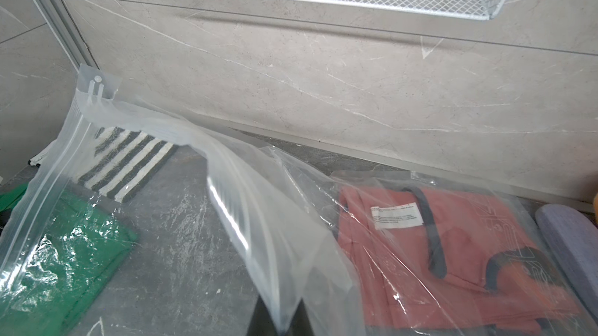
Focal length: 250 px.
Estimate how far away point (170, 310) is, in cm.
32.7
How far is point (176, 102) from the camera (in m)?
0.620
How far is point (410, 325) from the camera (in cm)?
31.6
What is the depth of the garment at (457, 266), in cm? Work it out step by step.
Real size ~ 20.0 cm
Edges: (455, 327), (461, 191)
Size in pixels = sqrt((461 - 455)**2 + (327 - 191)**2) = 136 px
Depth = focal length * real size / size in pixels = 250 * 20.0 / 136 = 36.8 cm
